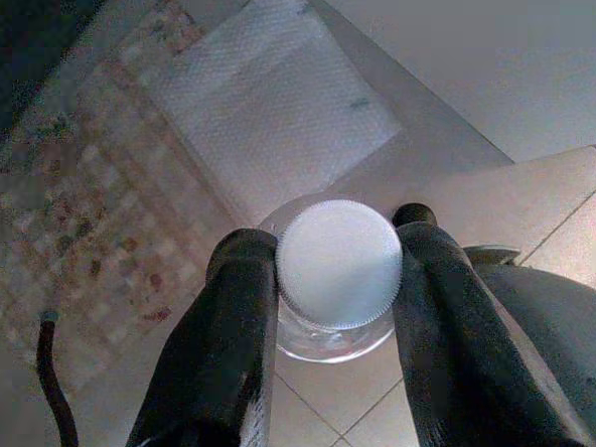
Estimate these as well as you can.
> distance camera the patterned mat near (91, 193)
It's roughly 69.2 centimetres from the lens.
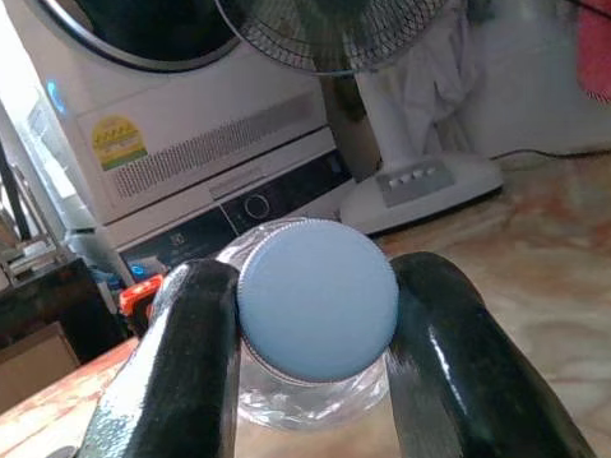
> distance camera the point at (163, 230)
It's roughly 94.3 centimetres from the lens.
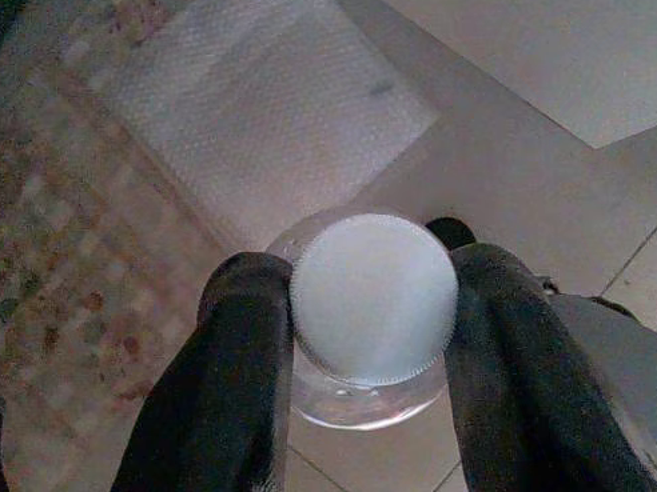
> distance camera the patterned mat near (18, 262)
It's roughly 69.3 centimetres from the lens.
